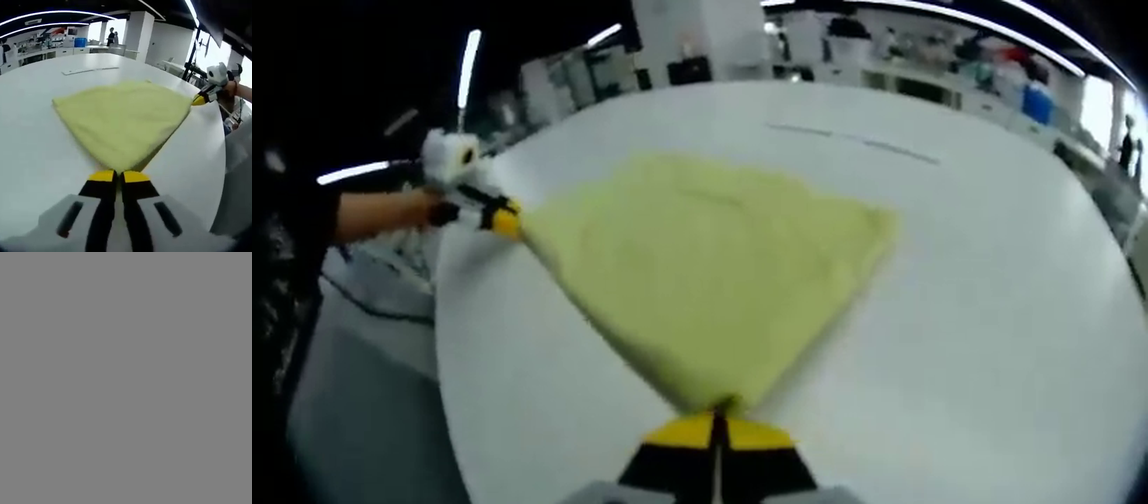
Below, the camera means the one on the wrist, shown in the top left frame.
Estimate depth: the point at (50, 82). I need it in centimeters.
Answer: That's 28.6 centimeters.
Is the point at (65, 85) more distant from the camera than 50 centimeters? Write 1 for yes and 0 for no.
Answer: 0
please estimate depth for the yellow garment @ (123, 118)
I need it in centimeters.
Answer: Roughly 20.9 centimeters.
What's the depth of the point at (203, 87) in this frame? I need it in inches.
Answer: 12.7 inches.
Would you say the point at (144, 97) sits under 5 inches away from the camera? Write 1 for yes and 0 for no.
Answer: 0
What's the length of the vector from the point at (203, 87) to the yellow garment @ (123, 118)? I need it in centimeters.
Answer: It comes to 34.3 centimeters.
